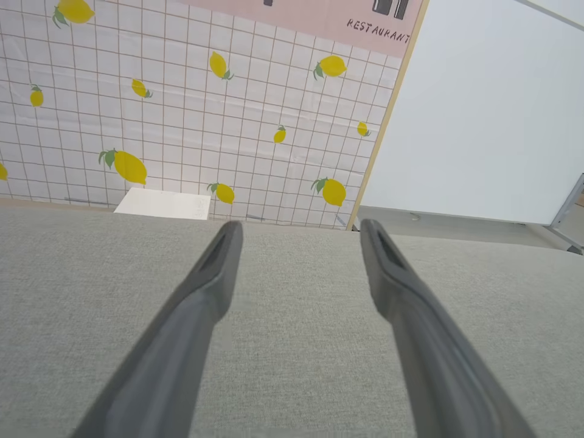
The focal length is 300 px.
What's the as-the-crow-flies distance from the surface at column 407, row 310 to the surface at column 27, row 205?
A) 107 centimeters
B) 158 centimeters
A) 107 centimeters
What is the Euclidean distance between the surface at column 261, row 33 and the surface at column 49, row 49?
A) 82 centimeters
B) 49 centimeters
C) 137 centimeters
B) 49 centimeters
the surface at column 407, row 310 vs the surface at column 261, row 33, which is further away
A) the surface at column 407, row 310
B) the surface at column 261, row 33
B) the surface at column 261, row 33
quick q: the surface at column 49, row 49 under 36 centimeters from the cam?
A) Yes
B) No
B) No
Judging by depth only, is the surface at column 87, row 159 nearer to the viewer than the surface at column 293, row 340?
A) Yes
B) No
B) No
Distance of the surface at column 27, row 205 from the lens?
A) 47 centimeters
B) 81 centimeters
C) 142 centimeters
B) 81 centimeters
how far the surface at column 293, row 340 from the surface at column 87, row 159
A) 81 centimeters
B) 171 centimeters
A) 81 centimeters
